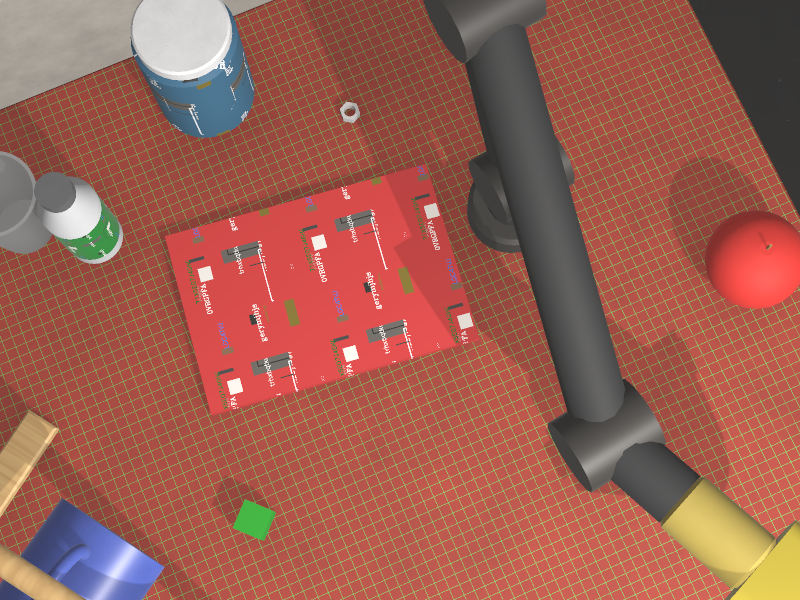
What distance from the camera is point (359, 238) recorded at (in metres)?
1.159

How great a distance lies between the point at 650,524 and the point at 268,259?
40.2 centimetres

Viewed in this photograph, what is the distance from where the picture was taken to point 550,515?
111.8 centimetres

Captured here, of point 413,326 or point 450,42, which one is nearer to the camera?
point 450,42

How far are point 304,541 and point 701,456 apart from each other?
13.71 inches

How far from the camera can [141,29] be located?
1053mm

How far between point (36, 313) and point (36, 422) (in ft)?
0.325

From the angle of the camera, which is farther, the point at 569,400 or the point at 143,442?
the point at 143,442

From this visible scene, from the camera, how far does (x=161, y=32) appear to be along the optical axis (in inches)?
41.42

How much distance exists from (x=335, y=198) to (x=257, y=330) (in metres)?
0.137

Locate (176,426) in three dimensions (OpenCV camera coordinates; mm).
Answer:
(-194, 110, 1135)

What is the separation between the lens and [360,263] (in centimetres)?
115.4

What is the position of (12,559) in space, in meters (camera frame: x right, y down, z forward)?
(-0.251, 0.168, 0.848)

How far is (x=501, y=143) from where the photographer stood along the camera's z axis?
0.906 meters

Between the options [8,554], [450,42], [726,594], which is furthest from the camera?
[726,594]

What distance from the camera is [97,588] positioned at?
904mm

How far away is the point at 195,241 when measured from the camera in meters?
1.159
